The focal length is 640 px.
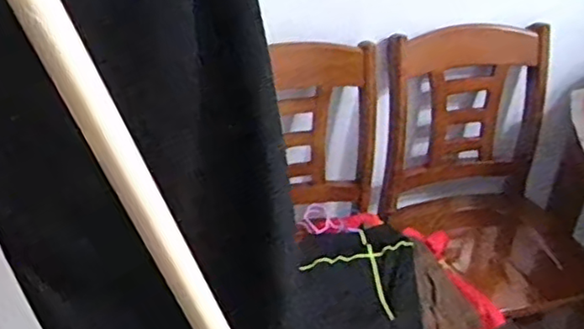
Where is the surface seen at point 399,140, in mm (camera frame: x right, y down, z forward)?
(265, -60, 1571)

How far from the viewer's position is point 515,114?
1504 mm

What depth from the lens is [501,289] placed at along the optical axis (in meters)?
1.404

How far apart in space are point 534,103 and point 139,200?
4.368ft

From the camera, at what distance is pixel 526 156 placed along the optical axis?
5.173 ft

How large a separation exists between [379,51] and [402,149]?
0.948 ft

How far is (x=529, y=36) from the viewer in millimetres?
1394

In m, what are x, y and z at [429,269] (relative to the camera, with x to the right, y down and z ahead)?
(0.294, 0.224, 1.367)

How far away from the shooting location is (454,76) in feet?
4.820

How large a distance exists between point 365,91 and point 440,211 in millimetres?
455

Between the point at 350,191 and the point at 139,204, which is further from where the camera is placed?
the point at 350,191

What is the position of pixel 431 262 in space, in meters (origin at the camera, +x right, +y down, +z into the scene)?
(0.301, 0.210, 1.382)

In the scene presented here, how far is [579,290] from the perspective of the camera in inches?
58.00

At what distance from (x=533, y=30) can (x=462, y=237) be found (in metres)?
0.578

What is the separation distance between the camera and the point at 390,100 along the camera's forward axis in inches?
58.43

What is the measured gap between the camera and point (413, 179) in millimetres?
1668

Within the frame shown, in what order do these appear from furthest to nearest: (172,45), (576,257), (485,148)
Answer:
(485,148) → (576,257) → (172,45)

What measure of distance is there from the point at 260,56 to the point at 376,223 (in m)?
1.113

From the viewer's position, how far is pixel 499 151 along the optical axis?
1.597 m

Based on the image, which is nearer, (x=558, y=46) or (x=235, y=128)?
(x=235, y=128)

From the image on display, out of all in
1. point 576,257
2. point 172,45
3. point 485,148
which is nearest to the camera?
point 172,45

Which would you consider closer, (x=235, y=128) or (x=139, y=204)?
(x=139, y=204)

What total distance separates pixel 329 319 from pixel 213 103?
964 mm
